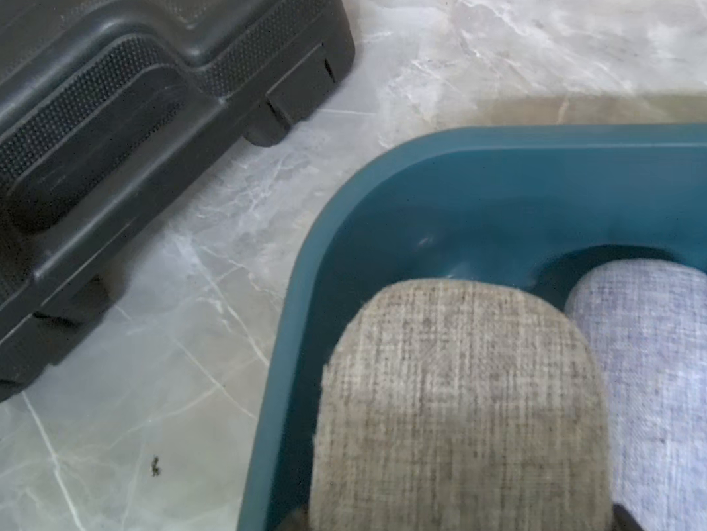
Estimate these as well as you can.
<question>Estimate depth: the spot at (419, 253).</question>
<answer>Depth: 0.163 metres.</answer>
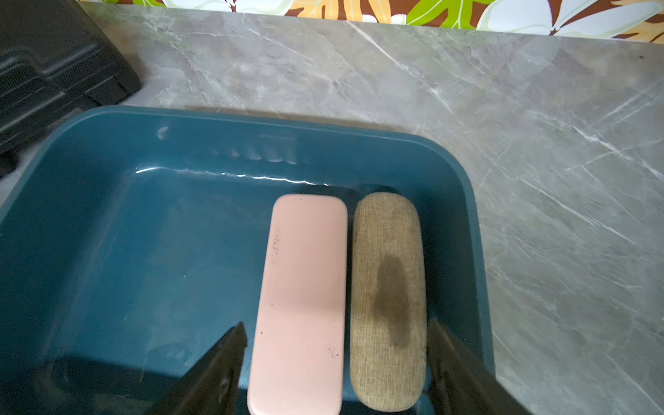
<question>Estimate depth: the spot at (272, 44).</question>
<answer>Depth: 0.334 metres.</answer>
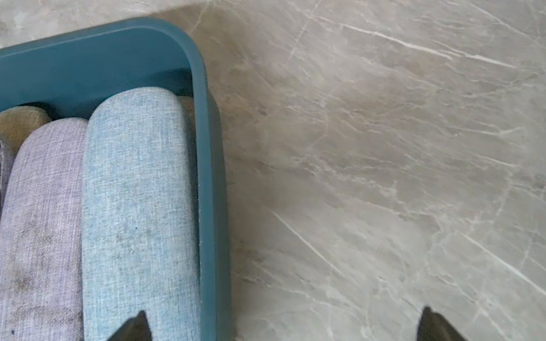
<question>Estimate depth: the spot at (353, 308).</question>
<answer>Depth: 0.218 metres.</answer>
